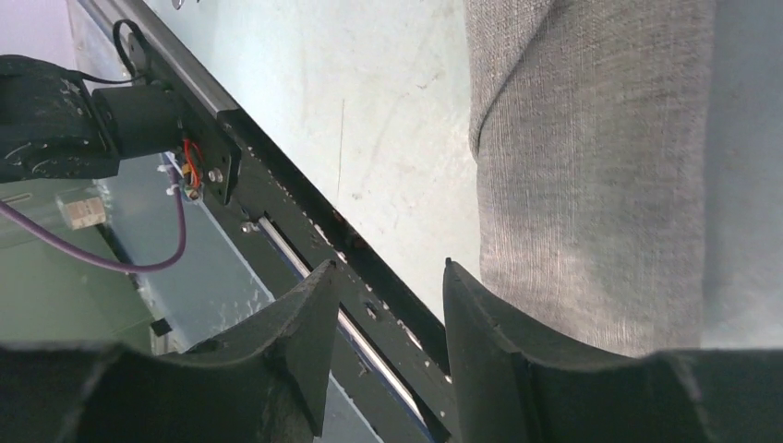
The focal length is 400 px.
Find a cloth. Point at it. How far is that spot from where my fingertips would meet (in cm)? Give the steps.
Where the fingertips would meet: at (390, 267), depth ≈ 14.9 cm
Cloth: at (591, 66), depth ≈ 13.7 cm
Ahead = object depth - fingertip depth = 13.7 - 14.9 = -1.2 cm
Right of the fingertips ≈ 7.0 cm
Down from the fingertips ≈ -7.1 cm
Total distance = √(ahead² + right² + down²) = √((-1.2)² + 7.0² + (-7.1)²) = 10.0 cm
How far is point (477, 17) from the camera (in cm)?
16.2
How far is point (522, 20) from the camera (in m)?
0.15
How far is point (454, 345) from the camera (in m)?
0.12
